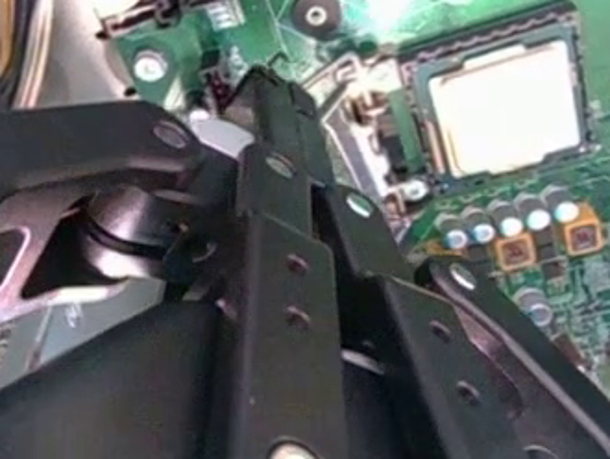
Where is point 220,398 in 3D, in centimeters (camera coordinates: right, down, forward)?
(-0.8, 1.6, 7.3)

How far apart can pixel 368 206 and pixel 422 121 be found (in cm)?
6.8

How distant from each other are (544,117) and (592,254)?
0.056 m

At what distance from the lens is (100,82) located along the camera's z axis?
0.641 ft

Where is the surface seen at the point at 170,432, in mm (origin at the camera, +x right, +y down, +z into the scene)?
(-13, 19, 71)

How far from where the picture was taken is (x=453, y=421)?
8.3 cm

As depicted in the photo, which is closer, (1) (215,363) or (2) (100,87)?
(1) (215,363)

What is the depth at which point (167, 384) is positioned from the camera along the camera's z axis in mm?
76

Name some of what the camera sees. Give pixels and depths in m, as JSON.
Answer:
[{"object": "green motherboard", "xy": [370, 2], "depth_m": 0.178}, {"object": "cpu", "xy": [503, 110], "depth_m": 0.189}]

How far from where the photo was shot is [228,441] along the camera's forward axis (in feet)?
0.216

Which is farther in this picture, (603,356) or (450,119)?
(603,356)

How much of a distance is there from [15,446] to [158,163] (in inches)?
2.04

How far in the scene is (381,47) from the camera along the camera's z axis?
0.606ft

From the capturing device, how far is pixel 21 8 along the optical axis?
0.527 ft

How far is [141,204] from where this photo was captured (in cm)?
10.8

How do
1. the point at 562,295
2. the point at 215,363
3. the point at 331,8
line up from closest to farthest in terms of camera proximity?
the point at 215,363 < the point at 331,8 < the point at 562,295

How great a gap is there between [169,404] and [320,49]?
12.8cm

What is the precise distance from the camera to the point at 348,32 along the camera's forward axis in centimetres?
18.2
